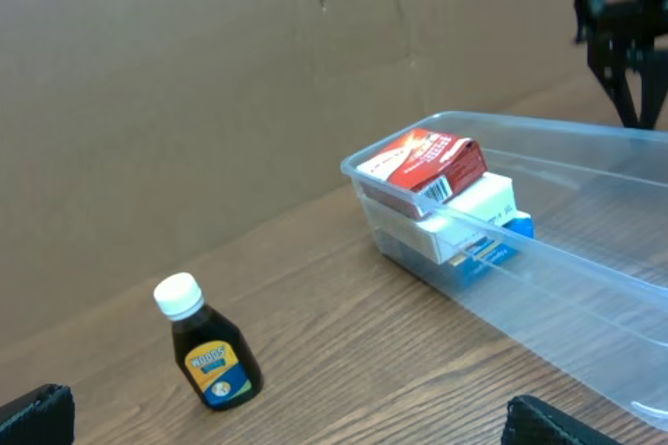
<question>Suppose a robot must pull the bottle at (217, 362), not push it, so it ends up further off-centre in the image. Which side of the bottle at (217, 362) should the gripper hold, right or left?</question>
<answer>left</answer>
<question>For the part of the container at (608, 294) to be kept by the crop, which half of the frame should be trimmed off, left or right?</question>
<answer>left</answer>
